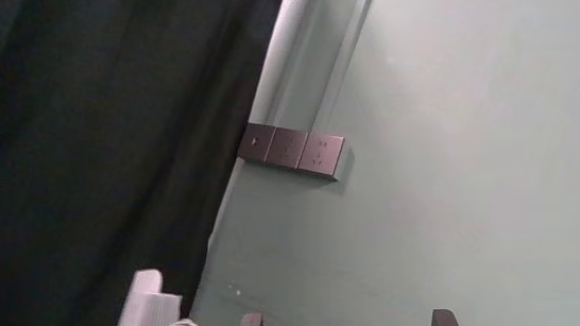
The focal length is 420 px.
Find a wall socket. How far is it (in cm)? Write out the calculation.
Location: (288, 148)
Edge pixels: (288, 169), (297, 129)
Size in the image = √((297 - 288)² + (169 - 129)²) = 41 px
Physical size ≈ 8.8 cm
Depth = focal length · physical size / size in the image = 420 · 8.8 / 41 = 90.1 cm
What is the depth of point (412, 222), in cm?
78.8
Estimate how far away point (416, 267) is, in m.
0.759
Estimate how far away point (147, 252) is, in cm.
88.0
